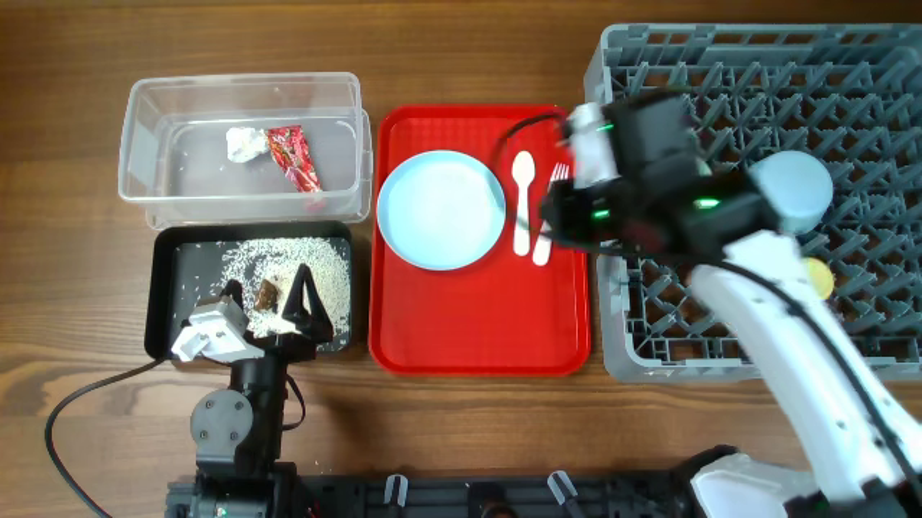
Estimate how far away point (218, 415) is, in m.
0.59
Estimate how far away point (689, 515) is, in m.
0.70
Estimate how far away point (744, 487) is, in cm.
58.4
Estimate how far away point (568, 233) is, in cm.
63.8
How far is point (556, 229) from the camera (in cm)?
63.2
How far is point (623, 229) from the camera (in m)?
0.58
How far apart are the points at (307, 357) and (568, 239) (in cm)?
30.8
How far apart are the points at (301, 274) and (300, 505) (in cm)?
25.3
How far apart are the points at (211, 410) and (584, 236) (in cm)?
38.4
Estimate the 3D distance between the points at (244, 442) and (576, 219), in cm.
37.1
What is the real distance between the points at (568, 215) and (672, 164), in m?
0.13
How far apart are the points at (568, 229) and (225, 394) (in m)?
0.35
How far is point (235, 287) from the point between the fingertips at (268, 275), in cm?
4.7
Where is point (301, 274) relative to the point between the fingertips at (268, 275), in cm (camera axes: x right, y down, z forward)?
4.6, -0.2, -3.2
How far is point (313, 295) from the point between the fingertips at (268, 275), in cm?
6.4
